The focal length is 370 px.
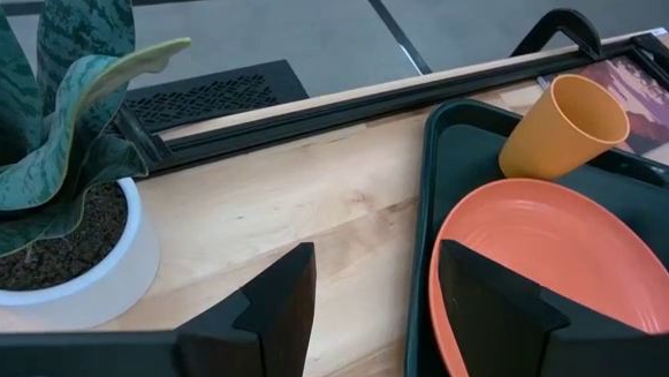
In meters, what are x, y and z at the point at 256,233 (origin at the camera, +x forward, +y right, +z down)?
(0.308, -0.064, 0.037)

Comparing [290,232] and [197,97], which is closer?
[290,232]

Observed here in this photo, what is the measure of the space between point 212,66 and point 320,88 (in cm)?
43.4

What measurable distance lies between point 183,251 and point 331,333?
129 millimetres

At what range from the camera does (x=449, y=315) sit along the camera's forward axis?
0.316 feet

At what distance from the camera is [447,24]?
2018 millimetres

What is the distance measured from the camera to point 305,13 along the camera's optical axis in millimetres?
1792

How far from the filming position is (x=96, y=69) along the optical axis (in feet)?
0.283

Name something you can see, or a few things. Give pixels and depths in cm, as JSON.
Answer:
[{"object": "reddish picture book", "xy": [650, 91], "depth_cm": 55.1}]

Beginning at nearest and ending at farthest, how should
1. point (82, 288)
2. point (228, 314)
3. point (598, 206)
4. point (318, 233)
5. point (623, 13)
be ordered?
point (228, 314), point (82, 288), point (318, 233), point (598, 206), point (623, 13)

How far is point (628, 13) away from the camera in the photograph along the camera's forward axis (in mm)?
2632

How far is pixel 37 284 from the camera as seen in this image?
0.628ft

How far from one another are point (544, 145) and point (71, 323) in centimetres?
39.4

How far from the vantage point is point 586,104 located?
350mm

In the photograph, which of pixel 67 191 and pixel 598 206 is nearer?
pixel 67 191

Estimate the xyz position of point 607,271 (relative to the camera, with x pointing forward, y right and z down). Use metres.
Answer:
(0.352, 0.265, 0.081)

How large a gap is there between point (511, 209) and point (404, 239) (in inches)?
4.40

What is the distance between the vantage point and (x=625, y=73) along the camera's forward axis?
561 millimetres
